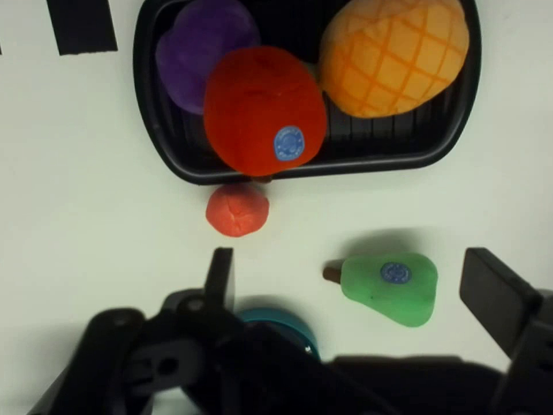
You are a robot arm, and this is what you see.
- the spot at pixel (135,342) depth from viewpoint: 100 mm.
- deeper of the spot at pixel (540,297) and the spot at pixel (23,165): The spot at pixel (23,165).
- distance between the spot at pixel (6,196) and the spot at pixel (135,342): 369 mm.
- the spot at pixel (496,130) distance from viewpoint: 355 mm.
